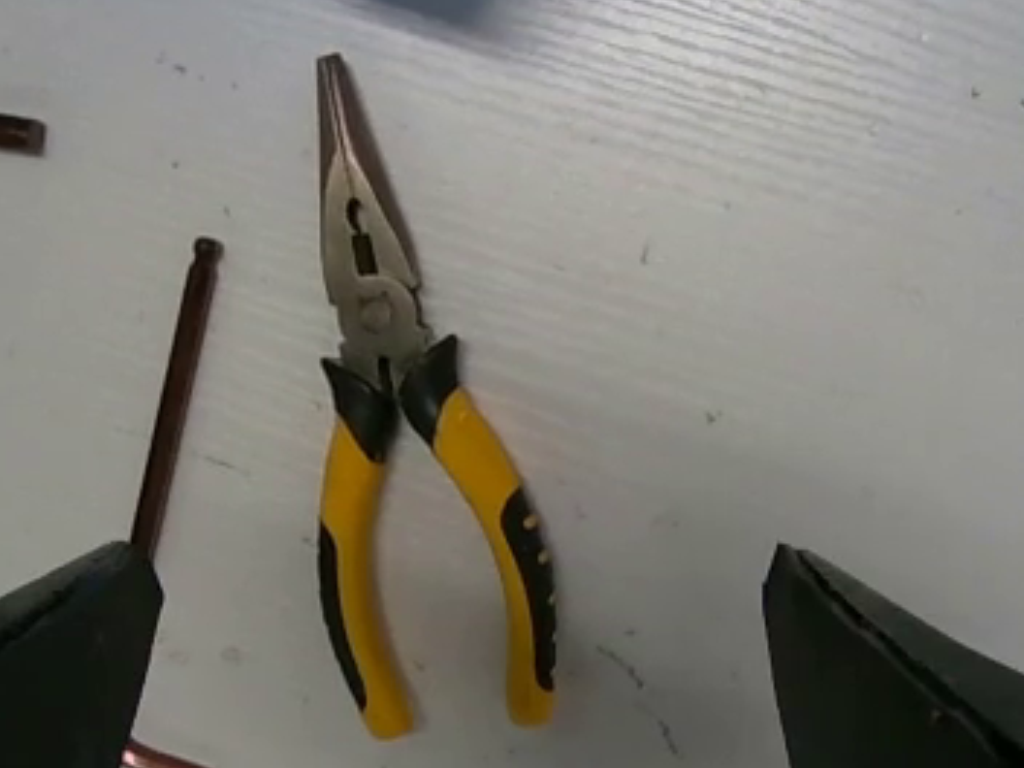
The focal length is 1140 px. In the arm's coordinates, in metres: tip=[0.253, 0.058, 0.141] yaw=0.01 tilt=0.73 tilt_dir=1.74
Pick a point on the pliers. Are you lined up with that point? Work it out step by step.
Pliers: at (394, 368)
Where the gripper would land if lowered vertically: (555, 422)
Offset right in the picture ≈ -0.038 m
Offset up in the picture ≈ 0.013 m
Picture right, in the arm's axes = (cos(yaw), sin(yaw)) = (cos(0.01), sin(0.01)) = (1.000, 0.010)
Picture up, in the arm's axes = (-sin(yaw), cos(yaw)) = (-0.010, 1.000)
Move = offset right × picture right + offset up × picture up = -0.038 × (1.000, 0.010) + 0.013 × (-0.010, 1.000) = (-0.038, 0.013) m
New position = tip + move = (0.253, 0.058) + (-0.038, 0.013) = (0.215, 0.071) m
Length of the move = √((-0.038)² + 0.013²) = 0.040 m
Lined up (within 0.02 m)? 0.040 ≥ 0.02, so no
